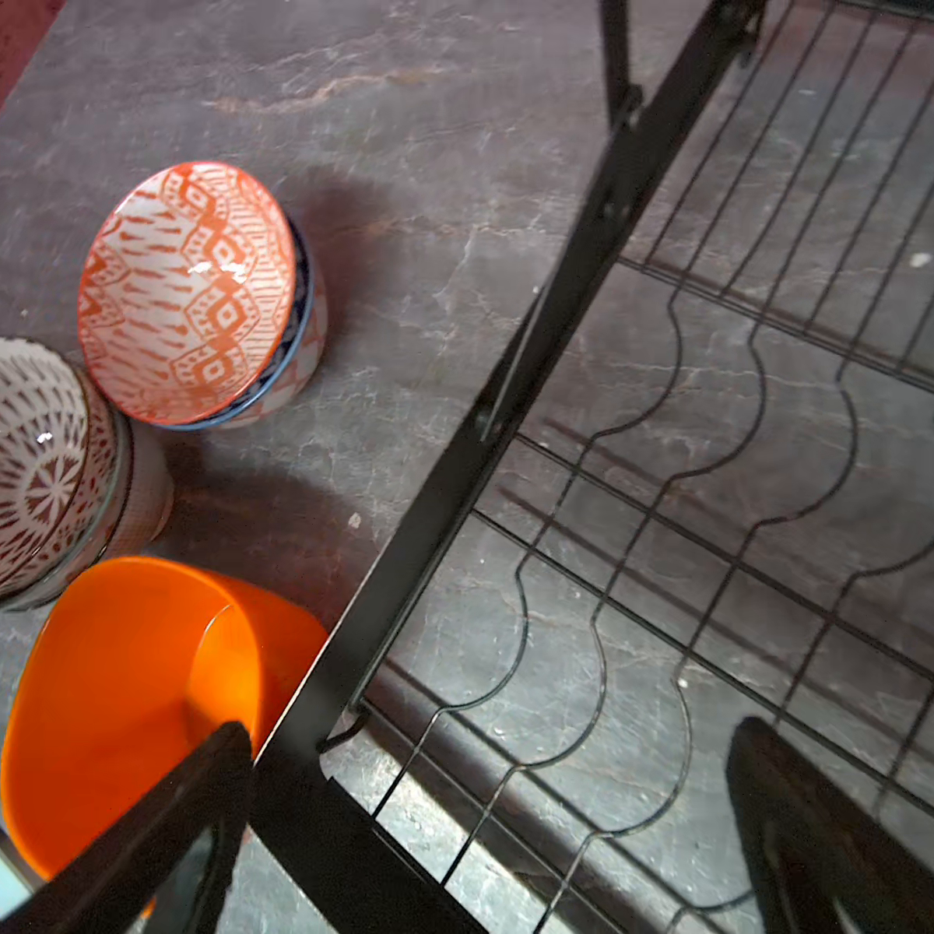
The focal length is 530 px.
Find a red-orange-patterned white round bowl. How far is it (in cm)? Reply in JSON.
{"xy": [186, 290], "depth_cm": 28.6}
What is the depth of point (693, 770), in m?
0.210
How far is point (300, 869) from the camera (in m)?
0.182
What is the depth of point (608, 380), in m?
0.253
